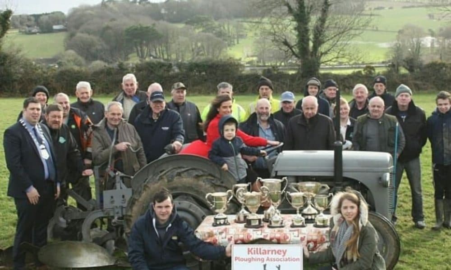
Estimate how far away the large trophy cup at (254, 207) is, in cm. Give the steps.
Edges: (253, 191), (253, 228)
Real size: about 28.9 cm
Apparent size = 228 - 191 = 37 px
Focal length: about 580 px
Depth = focal length * real size / apparent size = 580 * 28.9 / 37 = 453.0 cm
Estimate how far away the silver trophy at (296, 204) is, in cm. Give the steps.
Edges: (295, 192), (296, 227)
Real size: about 28.0 cm
Apparent size = sqrt((296 - 295)^2 + (227 - 192)^2) = 35 px
Depth = focal length * real size / apparent size = 580 * 28.0 / 35 = 464.0 cm
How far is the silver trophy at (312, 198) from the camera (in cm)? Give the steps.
Edges: (317, 182), (317, 226)
Real size: about 36.1 cm
Apparent size = 226 - 182 = 44 px
Depth = focal length * real size / apparent size = 580 * 36.1 / 44 = 475.9 cm
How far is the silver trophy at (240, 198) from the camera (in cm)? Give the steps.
Edges: (241, 183), (240, 223)
Real size: about 32.3 cm
Apparent size = sqrt((241 - 240)^2 + (223 - 183)^2) = 40 px
Depth = focal length * real size / apparent size = 580 * 32.3 / 40 = 468.4 cm
